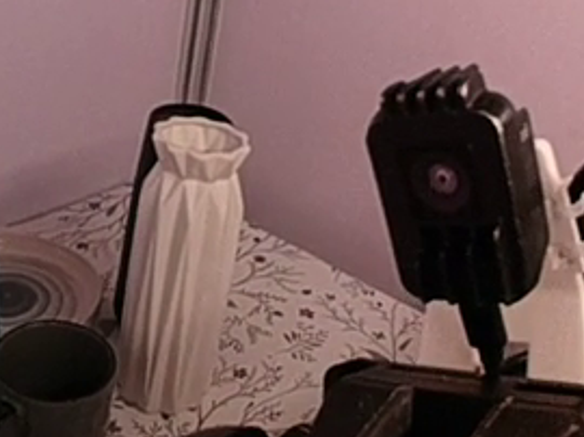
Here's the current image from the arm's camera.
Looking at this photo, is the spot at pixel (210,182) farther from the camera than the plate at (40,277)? no
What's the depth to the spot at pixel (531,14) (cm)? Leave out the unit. 70.2
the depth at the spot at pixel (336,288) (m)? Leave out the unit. 0.825
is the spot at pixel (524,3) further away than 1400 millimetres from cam no
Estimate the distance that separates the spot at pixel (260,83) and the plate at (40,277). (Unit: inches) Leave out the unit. 14.8
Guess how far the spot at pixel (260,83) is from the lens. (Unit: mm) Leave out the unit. 913
